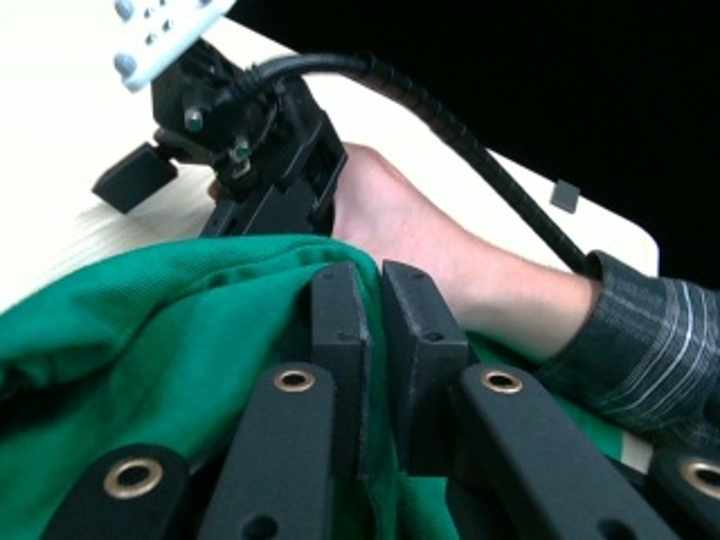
Which one is less deep in the scene, the surface at x=84, y=228 or the surface at x=84, y=282? Tell me briefly. -> The surface at x=84, y=282 is in front.
Distance between the surface at x=124, y=264 and the surface at x=84, y=228 please
Measure in inches. Roughly is fine. Tell me briefly. -> About 7 inches, straight-line.
How much distance lies between the surface at x=84, y=282 and the surface at x=372, y=381, point to point, in inches? Roughly is fine. Tell me briefly. -> Best guess: 2 inches.
Please estimate how far the surface at x=187, y=329 lies from the surface at x=709, y=408. Measure in inches. Roughly is fine. Tell me briefly. -> About 10 inches.
Give me the depth of the surface at x=709, y=408. Measure in inches. Roughly is fine. Tell me briefly. -> 9 inches from the camera.
